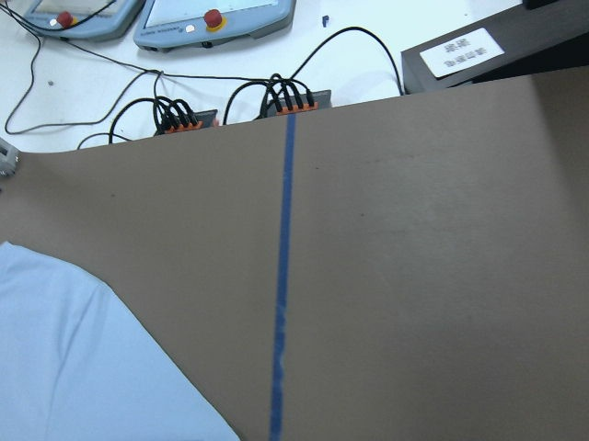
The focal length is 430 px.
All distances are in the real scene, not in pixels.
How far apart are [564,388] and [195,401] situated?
28.4 cm

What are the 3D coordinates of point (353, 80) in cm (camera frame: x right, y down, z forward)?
(8.4, -20.1, 61.6)

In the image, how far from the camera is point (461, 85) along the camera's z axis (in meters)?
0.481

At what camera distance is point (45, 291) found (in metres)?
0.463

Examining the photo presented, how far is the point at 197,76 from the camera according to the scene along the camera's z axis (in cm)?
71.6

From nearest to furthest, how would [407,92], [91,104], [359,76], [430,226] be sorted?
1. [430,226]
2. [407,92]
3. [359,76]
4. [91,104]

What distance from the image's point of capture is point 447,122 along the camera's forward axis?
1.375ft

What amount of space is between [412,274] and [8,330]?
423 millimetres

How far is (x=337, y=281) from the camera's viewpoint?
377 millimetres

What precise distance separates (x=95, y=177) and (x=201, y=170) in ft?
0.477

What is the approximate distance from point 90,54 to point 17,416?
684 millimetres

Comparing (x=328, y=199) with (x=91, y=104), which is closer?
(x=328, y=199)

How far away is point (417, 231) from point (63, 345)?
14.26 inches

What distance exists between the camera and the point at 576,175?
0.361 meters

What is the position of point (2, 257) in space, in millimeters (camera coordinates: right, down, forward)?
(-349, 46, 504)

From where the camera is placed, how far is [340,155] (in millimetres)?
437

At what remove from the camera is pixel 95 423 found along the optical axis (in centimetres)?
37.9

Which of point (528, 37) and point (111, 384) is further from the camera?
point (528, 37)

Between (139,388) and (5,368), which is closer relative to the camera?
(139,388)

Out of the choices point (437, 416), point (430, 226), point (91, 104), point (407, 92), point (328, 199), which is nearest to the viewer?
point (437, 416)

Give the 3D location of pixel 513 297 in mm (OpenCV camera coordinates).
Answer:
(169, 61, 331)

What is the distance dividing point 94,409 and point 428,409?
0.291 metres

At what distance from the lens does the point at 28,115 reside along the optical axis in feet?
2.630
